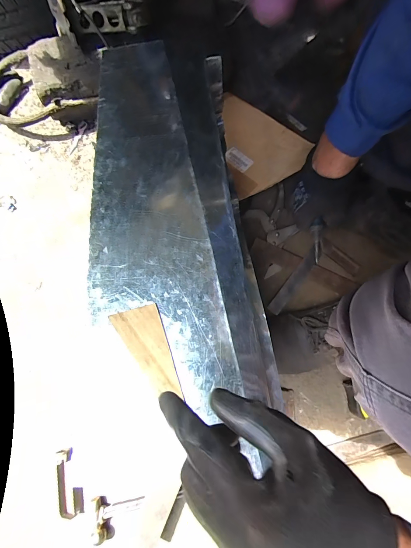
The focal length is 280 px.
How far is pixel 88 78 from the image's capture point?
22.07 inches

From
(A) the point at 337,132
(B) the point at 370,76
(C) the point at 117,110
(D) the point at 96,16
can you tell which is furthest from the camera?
(D) the point at 96,16

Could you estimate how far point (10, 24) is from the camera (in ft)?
1.981

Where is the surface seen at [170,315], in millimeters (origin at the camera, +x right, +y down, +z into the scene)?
(-42, 50, 331)

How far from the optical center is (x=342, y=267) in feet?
1.991

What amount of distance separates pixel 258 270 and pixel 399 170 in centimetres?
29.3

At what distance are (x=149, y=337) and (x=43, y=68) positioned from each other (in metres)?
0.603

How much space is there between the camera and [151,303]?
0.332 meters

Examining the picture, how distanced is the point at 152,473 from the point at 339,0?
1079mm

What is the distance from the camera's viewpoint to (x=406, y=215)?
48.6cm

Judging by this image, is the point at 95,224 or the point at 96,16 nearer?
the point at 95,224

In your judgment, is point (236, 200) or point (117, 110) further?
point (236, 200)

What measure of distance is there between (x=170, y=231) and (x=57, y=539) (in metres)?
0.850

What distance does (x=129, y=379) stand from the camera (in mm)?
598

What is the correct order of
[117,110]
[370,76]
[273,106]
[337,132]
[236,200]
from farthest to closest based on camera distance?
1. [273,106]
2. [236,200]
3. [117,110]
4. [337,132]
5. [370,76]

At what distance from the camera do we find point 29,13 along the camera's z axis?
601mm

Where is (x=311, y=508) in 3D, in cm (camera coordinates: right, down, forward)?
(6.0, 13.2, 15.5)

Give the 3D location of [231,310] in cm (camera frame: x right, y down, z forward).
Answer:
(3.1, 4.4, 33.8)

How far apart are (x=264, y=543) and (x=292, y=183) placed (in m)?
0.618

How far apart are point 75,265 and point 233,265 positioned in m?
0.388

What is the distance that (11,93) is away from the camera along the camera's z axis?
64.3 cm

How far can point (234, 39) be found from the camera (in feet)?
2.180

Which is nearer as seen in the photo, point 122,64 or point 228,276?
point 228,276
